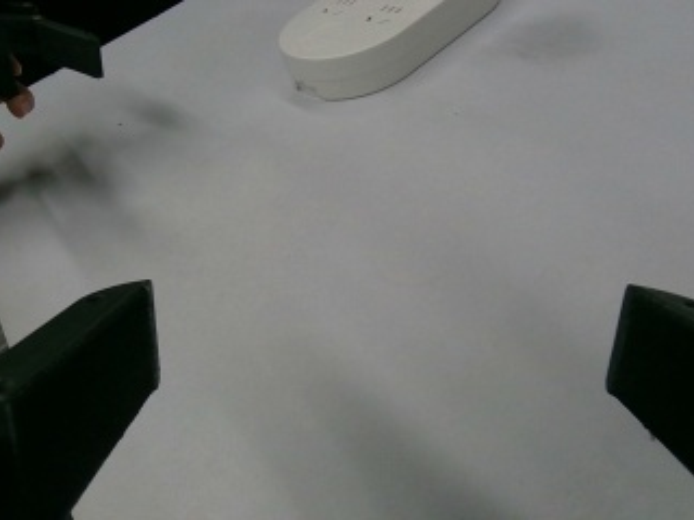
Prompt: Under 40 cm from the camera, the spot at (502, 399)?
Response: Yes.

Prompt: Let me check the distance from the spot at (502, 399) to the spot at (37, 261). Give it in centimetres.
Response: 27.4 cm.

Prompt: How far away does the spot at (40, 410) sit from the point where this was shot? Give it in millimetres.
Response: 60 mm.

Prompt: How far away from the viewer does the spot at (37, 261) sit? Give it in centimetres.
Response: 28.1 cm.

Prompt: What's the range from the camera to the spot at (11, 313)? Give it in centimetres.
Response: 25.6 cm.

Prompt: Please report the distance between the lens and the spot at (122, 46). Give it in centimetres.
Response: 49.2 cm.

